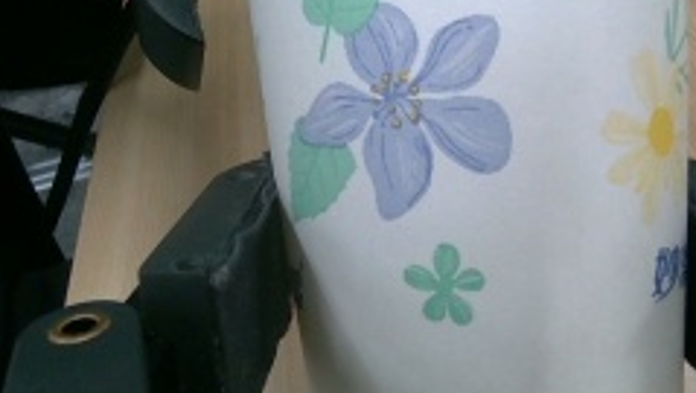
- So how far away from us is pixel (543, 283) in this picture?
[A] 24 centimeters
[B] 10 centimeters
[C] 6 centimeters
[D] 15 centimeters
- C
- What's the z-distance of pixel (624, 379) from the camera?
[A] 4 centimeters
[B] 7 centimeters
- B
- What is the distance between the camera and pixel (610, 77)?
[A] 3 centimeters
[B] 6 centimeters
- B
- What's the range from the camera to pixel (613, 295)?
[A] 3 centimeters
[B] 7 centimeters
[C] 2 centimeters
[D] 1 centimeter
- B
- I'm trying to figure out if pixel (278, 80) or pixel (132, 141) is closer to the camera. Which?
[A] pixel (278, 80)
[B] pixel (132, 141)
- A
